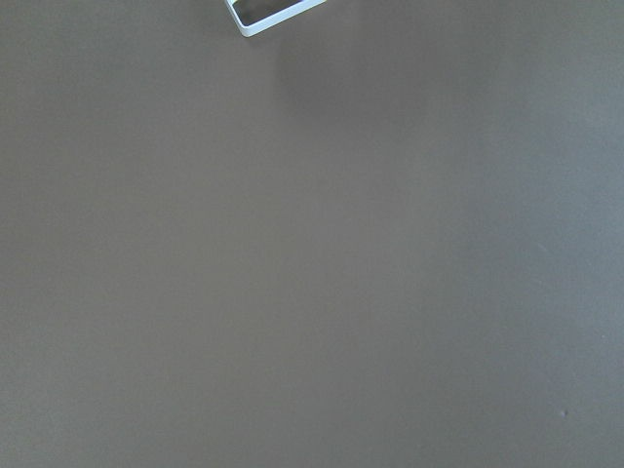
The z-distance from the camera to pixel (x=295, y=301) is 0.361m.
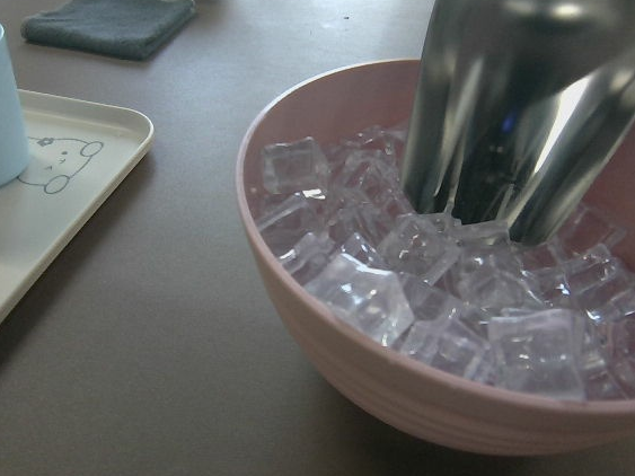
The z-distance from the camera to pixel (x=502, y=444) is 0.150m.
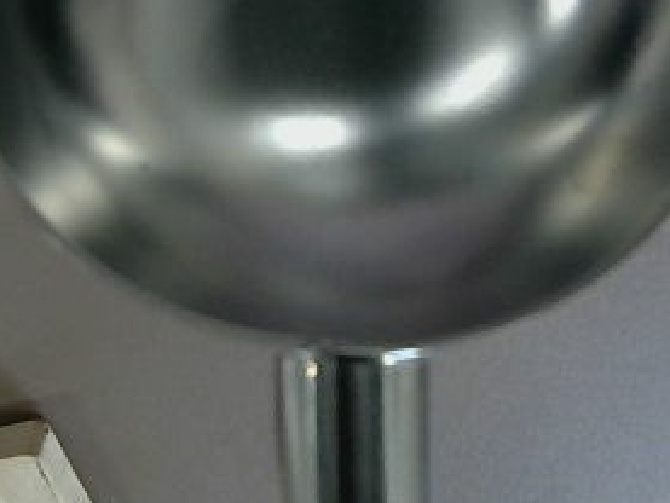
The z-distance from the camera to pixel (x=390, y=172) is 0.108m.
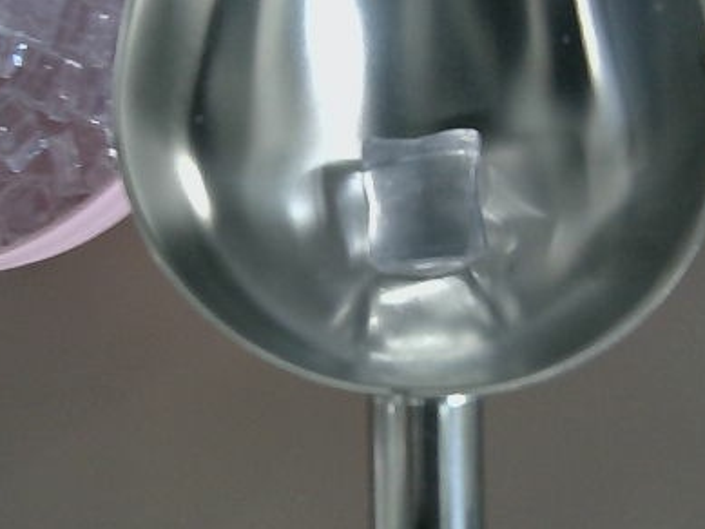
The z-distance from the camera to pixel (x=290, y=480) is 0.339m.
